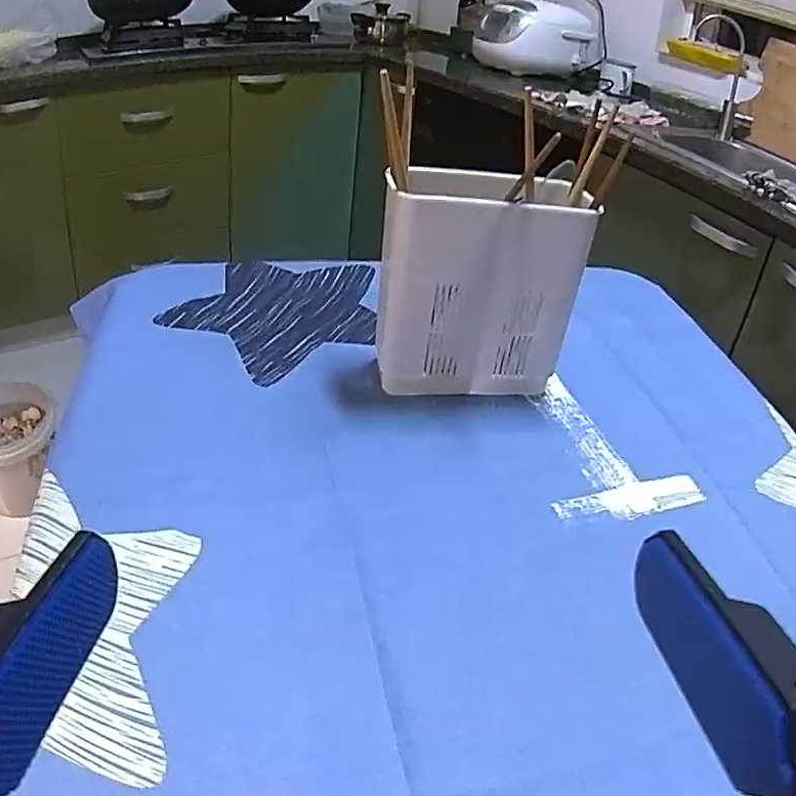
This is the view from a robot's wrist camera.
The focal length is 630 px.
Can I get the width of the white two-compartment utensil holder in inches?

5.6

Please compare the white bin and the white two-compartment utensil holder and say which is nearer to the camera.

white two-compartment utensil holder

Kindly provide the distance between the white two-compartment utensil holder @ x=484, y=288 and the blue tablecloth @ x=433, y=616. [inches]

8.6

